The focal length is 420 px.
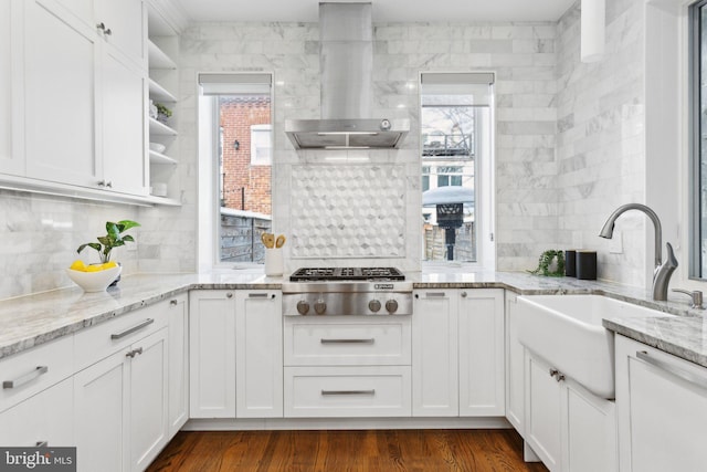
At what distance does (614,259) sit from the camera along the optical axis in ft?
8.15

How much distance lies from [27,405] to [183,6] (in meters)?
2.73

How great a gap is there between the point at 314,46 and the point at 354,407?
2564mm

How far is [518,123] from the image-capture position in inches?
125

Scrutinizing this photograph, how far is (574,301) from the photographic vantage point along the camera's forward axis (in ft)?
7.25

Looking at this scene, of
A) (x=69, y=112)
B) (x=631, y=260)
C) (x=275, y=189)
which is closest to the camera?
(x=69, y=112)

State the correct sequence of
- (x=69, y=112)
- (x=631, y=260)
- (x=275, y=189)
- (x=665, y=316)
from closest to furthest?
(x=665, y=316), (x=69, y=112), (x=631, y=260), (x=275, y=189)

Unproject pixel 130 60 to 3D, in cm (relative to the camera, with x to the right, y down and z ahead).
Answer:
(-129, -102, 243)

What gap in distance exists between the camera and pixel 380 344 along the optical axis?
2566 millimetres

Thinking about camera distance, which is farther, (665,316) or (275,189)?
(275,189)

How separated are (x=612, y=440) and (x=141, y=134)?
2.81 metres

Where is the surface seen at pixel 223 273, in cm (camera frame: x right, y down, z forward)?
(-98, 28, 315)

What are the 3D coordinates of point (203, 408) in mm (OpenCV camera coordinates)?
(-909, 1046, 2535)

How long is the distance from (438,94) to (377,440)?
8.14 feet

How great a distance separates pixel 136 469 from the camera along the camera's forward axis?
6.21ft

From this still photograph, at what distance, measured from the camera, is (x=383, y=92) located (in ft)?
10.4

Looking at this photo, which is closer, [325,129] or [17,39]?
[17,39]

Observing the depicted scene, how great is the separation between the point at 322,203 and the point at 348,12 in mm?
1342

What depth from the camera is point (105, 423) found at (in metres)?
1.65

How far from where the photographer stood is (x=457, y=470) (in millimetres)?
2180

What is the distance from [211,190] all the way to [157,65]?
982mm

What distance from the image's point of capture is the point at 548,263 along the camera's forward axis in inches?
111

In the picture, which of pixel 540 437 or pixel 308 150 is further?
pixel 308 150
